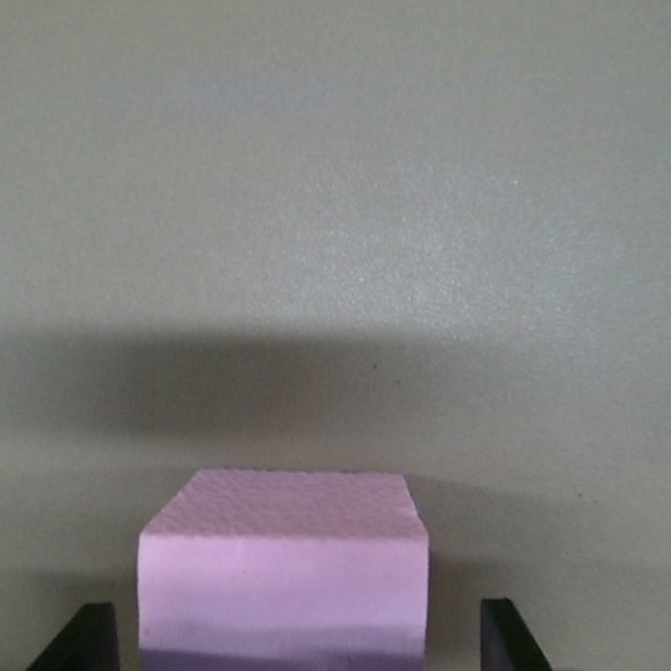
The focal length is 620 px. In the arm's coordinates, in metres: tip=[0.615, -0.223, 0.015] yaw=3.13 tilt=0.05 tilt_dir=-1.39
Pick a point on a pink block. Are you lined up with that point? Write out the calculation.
Pink block: pixel (285, 623)
Where the gripper would land: (300, 611)
Error right in the image ≈ 0.000 m
Error up in the image ≈ 0.014 m
Image right, in the arm's axes = (cos(yaw), sin(yaw)) = (cos(3.13), sin(3.13)) = (-1.000, 0.012)
Image up, in the arm's axes = (-sin(yaw), cos(yaw)) = (-0.012, -1.000)
Move = error right * image right + error up * image up = 0.000 * (-1.000, 0.012) + 0.014 * (-0.012, -1.000) = (0.000, -0.014) m
Goal = tip + move = (0.615, -0.223) + (0.000, -0.014) = (0.615, -0.237) m
Distance to move = sqrt(0.000^2 + (-0.014)^2) = 0.014 m
Lined up (within 0.02 m)? 0.014 < 0.02, so yes
